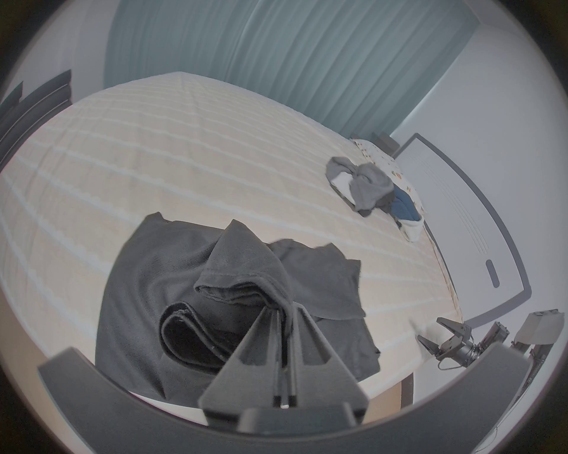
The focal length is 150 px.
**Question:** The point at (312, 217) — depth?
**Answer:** Roughly 0.327m from the viewpoint.

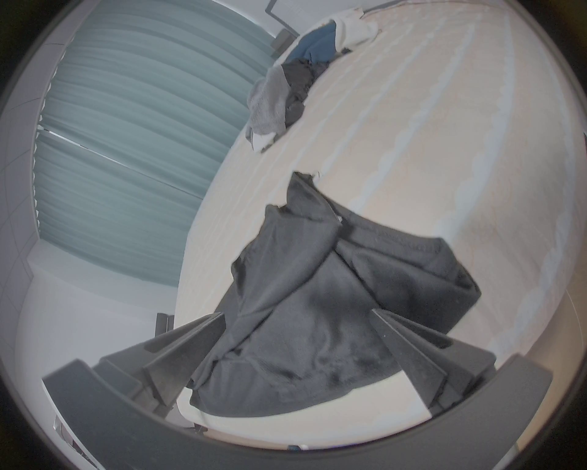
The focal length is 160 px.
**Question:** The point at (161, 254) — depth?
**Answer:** Roughly 1.705m from the viewpoint.

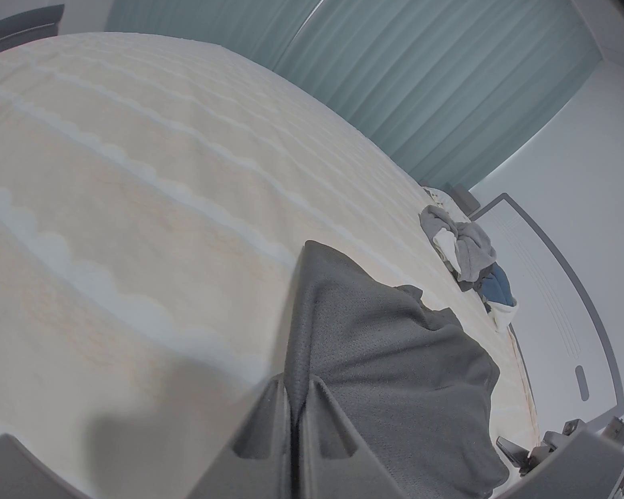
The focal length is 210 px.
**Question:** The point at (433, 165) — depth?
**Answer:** Roughly 1.478m from the viewpoint.

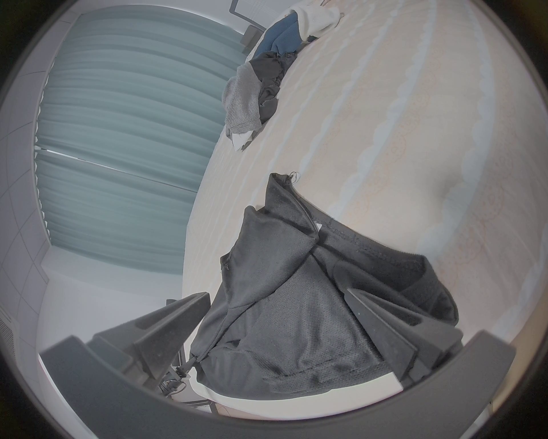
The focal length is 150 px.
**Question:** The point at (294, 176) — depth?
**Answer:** Roughly 0.183m from the viewpoint.

